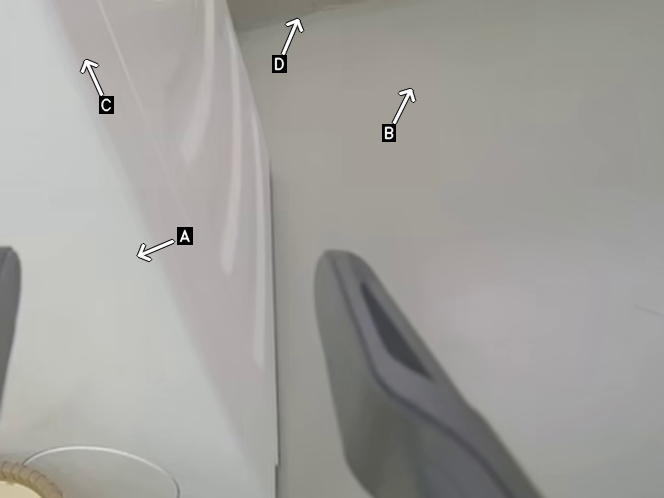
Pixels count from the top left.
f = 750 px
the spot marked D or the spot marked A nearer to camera spot marked A
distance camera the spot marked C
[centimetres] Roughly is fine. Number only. 29
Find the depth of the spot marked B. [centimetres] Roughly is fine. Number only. 95
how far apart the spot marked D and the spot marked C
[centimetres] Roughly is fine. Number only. 89
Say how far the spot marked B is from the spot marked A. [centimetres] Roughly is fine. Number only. 66
